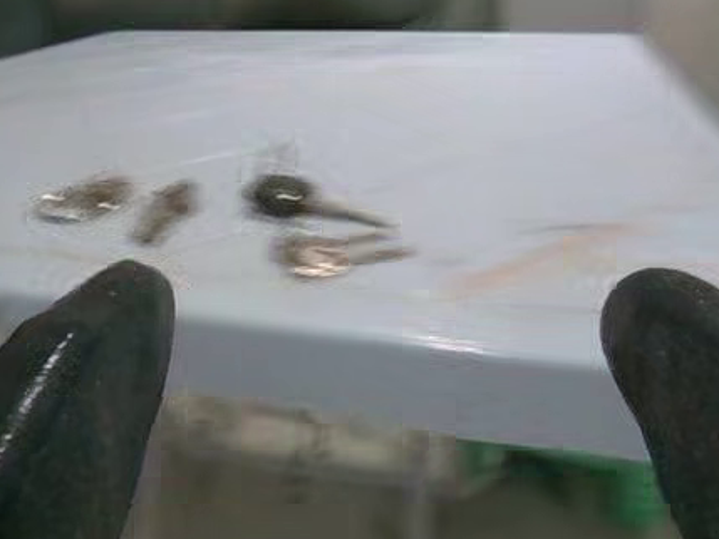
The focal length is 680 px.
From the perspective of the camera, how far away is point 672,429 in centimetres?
8.6

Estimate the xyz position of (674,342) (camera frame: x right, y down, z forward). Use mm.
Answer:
(39, 9, 85)

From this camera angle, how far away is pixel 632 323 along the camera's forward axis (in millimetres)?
96

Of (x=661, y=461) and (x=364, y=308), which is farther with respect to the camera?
(x=364, y=308)

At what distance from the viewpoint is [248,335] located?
0.817 feet

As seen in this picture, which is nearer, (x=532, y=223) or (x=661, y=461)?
(x=661, y=461)

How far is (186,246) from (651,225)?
21.1cm

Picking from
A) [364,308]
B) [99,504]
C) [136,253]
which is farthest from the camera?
[136,253]

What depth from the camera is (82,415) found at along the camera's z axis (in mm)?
69

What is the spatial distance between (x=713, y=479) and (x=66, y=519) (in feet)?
0.227

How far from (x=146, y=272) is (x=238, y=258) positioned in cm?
19.8

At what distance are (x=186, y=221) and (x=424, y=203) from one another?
0.388ft

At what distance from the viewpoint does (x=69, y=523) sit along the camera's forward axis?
66 mm

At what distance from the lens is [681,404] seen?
84mm

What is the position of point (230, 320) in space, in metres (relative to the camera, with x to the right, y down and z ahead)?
(-0.048, 0.019, 0.251)

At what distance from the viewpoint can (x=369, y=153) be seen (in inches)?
16.63

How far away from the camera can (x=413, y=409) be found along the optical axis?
241 millimetres

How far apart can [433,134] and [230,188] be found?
157 millimetres

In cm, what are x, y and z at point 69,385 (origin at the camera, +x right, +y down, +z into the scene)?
(-2.9, 1.2, 6.7)

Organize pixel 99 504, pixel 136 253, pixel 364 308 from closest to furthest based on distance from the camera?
pixel 99 504 < pixel 364 308 < pixel 136 253

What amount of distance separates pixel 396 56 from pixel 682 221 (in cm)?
50.0

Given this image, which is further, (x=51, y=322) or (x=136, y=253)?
(x=136, y=253)

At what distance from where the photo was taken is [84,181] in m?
0.376
